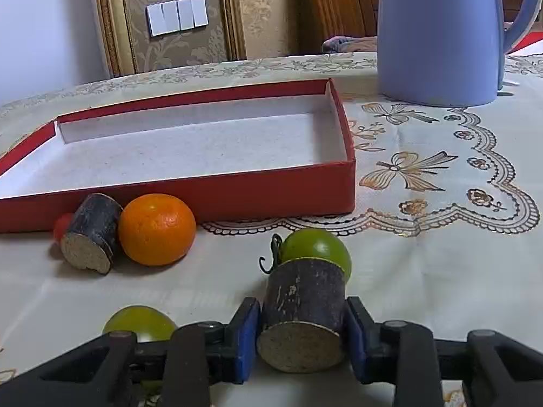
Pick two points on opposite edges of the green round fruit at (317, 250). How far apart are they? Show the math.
True size ≈ 3.0 cm
Opposite edges: (283, 241), (350, 259)
Size in the image = √((350 - 283)² + (259 - 241)²) = 69 px
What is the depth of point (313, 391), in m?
0.13
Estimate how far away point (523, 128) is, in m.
0.34
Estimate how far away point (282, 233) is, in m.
0.23
